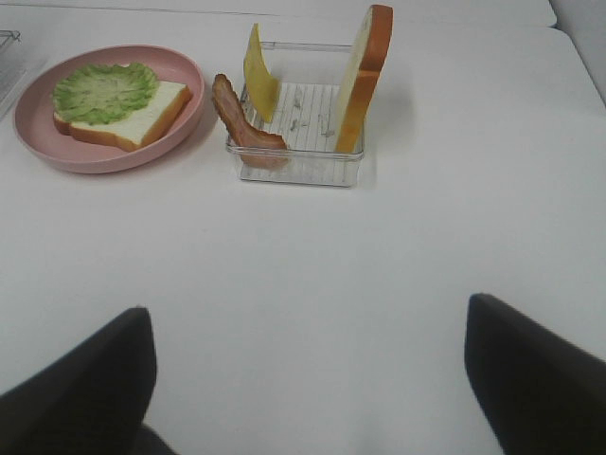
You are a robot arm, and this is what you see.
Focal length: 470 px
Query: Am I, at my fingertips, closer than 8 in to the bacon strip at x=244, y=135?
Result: no
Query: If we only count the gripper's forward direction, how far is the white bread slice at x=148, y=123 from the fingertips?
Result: 16.1 in
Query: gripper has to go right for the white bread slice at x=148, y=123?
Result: no
